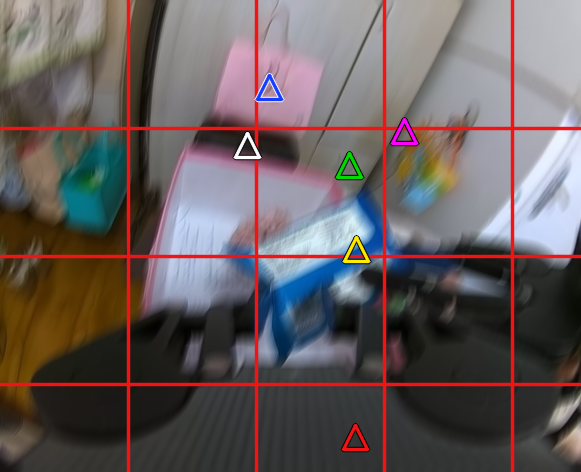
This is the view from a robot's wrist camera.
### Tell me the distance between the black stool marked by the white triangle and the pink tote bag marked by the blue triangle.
Estimated: 204 mm.

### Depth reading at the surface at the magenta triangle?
Its depth is about 1130 mm.

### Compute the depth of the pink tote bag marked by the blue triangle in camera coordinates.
Depth: 789 mm.

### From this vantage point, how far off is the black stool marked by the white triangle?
It's roughly 837 mm from the lens.

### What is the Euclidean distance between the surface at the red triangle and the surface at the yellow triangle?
It comes to 146 mm.

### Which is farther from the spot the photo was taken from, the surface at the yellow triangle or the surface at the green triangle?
The surface at the green triangle sits farther back.

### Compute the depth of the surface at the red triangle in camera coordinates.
Roughly 37 mm from the viewpoint.

